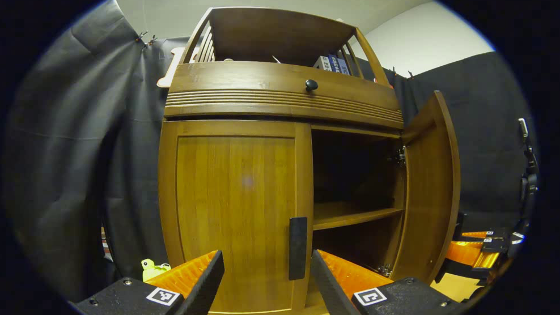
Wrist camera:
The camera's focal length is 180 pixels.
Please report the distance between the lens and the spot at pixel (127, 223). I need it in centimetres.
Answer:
Looks like 48.3 centimetres.
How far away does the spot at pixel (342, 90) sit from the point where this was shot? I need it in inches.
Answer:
It's 15.0 inches away.
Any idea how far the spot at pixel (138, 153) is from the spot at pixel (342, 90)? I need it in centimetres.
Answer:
Looks like 78.0 centimetres.
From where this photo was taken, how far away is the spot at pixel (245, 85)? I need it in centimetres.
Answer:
Approximately 32.9 centimetres.
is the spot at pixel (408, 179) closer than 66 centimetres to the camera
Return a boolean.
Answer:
true
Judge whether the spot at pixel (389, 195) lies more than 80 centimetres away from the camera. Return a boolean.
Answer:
false
